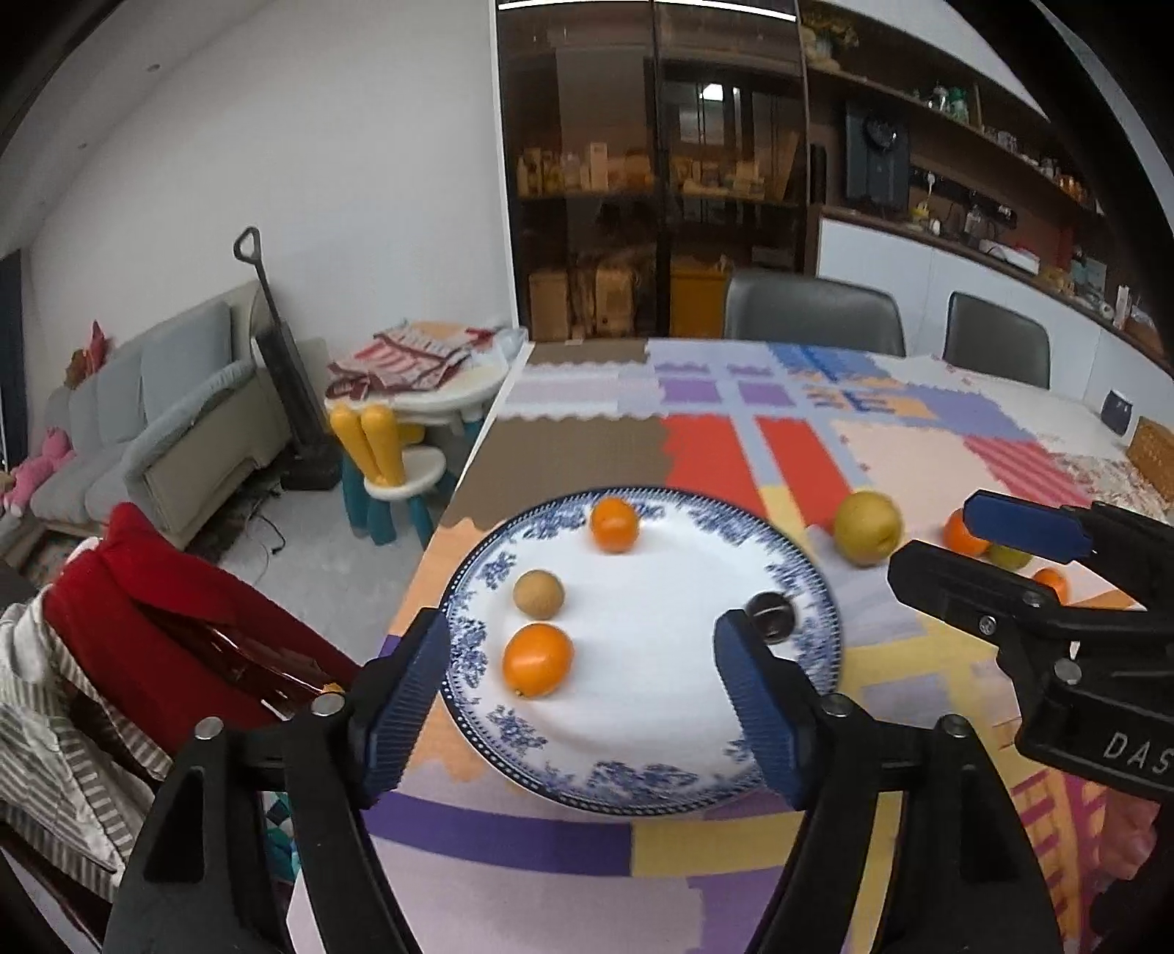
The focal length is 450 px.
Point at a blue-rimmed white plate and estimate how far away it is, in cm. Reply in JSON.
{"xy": [682, 742], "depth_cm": 17.9}
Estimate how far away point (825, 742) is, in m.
0.065
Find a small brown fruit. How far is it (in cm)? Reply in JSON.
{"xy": [539, 593], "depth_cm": 23.5}
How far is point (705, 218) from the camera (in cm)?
115.4
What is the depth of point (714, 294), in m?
1.162
